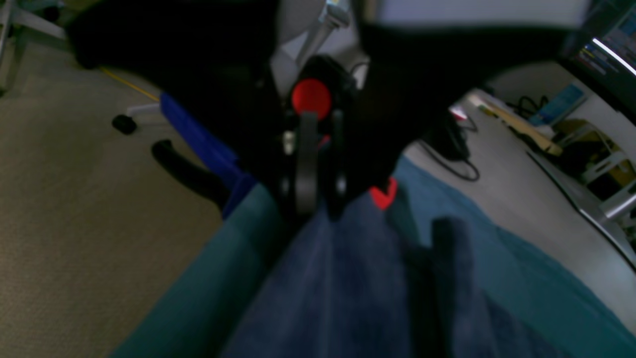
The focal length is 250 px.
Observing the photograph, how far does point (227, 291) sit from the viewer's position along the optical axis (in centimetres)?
8.8

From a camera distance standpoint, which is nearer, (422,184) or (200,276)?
(200,276)

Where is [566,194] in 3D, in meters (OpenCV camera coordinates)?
(0.522, 0.034, 0.557)

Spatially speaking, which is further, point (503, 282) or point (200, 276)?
point (503, 282)

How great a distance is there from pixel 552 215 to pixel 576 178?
2.085 feet

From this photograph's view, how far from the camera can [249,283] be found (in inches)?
3.67

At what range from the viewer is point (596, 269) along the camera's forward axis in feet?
1.06

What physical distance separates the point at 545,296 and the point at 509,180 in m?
0.26

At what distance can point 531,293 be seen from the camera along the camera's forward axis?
18.5cm

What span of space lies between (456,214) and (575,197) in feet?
1.83

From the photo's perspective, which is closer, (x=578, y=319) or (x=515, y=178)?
(x=578, y=319)

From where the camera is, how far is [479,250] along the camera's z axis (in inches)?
7.44

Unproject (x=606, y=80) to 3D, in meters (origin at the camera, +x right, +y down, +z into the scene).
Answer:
(0.649, -0.219, 0.569)

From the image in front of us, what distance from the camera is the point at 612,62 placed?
1.866 feet

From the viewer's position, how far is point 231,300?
8.7 centimetres

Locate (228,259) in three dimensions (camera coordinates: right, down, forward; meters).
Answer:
(-0.033, 0.030, 0.096)

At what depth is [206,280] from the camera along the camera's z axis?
88 mm

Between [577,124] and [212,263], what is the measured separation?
4.578ft

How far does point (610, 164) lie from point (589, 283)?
0.81 metres

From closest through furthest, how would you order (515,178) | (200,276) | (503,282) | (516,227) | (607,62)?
(200,276) < (503,282) < (516,227) < (515,178) < (607,62)

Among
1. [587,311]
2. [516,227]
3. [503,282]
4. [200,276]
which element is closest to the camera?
[200,276]

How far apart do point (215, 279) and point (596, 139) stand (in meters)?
1.33

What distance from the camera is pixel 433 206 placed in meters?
0.20
